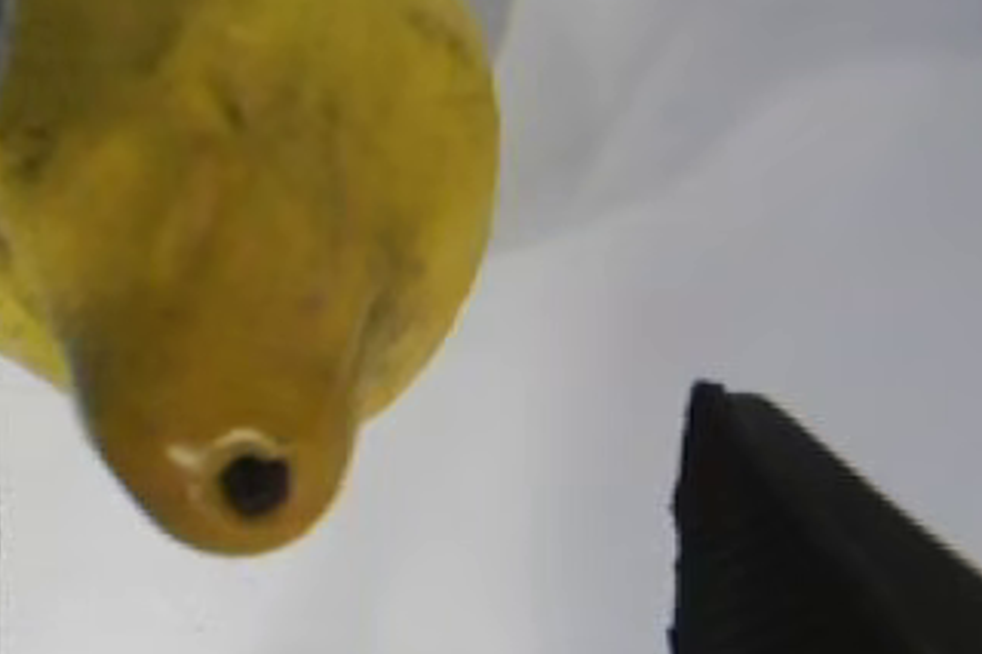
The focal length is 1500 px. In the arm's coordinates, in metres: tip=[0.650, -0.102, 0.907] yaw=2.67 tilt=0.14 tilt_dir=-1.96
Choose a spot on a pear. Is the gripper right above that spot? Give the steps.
Pear: at (225, 179)
Where the gripper would land: (326, 499)
Offset right in the picture ≈ -0.008 m
Offset up in the picture ≈ 0.022 m
Picture right, in the arm's axes = (cos(yaw), sin(yaw)) = (cos(2.67), sin(2.67)) = (-0.891, 0.454)
Picture up, in the arm's axes = (-sin(yaw), cos(yaw)) = (-0.454, -0.891)
Move = offset right × picture right + offset up × picture up = -0.008 × (-0.891, 0.454) + 0.022 × (-0.454, -0.891) = (-0.003, -0.023) m
New position = tip + move = (0.650, -0.102) + (-0.003, -0.023) = (0.647, -0.125) m
Length of the move = √((-0.003)² + (-0.023)²) = 0.023 m
Lined up (within 0.02 m)? 0.023 ≥ 0.02, so no
